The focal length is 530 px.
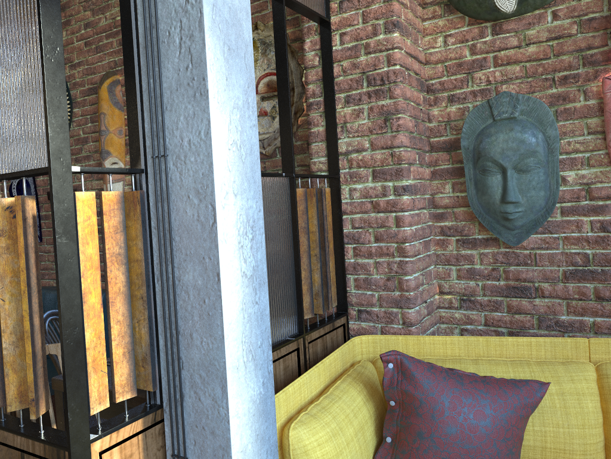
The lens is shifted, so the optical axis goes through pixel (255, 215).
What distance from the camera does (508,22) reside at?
7.22ft

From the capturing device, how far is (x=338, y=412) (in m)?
1.64

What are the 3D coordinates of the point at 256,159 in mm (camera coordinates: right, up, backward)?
(1, 142, -1335)

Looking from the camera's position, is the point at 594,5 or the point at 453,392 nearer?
the point at 453,392

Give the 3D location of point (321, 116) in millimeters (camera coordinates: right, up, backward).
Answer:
(287, 434, -2305)

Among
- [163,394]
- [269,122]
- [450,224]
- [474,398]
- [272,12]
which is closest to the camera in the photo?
[163,394]

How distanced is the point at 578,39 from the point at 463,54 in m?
0.43

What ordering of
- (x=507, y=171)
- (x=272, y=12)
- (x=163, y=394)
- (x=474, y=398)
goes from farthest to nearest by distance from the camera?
(x=507, y=171) > (x=272, y=12) > (x=474, y=398) > (x=163, y=394)

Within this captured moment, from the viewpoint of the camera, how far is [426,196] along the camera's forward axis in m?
2.38

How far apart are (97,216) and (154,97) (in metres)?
2.59

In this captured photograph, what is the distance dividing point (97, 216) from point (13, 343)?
2552 mm

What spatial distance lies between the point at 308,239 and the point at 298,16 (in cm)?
133

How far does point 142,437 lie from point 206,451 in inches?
6.6

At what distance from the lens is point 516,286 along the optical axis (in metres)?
2.23

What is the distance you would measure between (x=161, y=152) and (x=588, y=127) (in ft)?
5.69

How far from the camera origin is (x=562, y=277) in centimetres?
214

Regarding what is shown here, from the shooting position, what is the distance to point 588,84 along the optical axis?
2061mm

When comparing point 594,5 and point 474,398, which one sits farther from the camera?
point 594,5

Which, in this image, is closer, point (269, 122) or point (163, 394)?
point (163, 394)

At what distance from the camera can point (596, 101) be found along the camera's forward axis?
205 cm

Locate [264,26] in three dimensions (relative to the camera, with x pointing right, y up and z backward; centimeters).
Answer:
(5, 100, -279)

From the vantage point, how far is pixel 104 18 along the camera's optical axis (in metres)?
3.59

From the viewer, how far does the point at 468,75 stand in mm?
2308
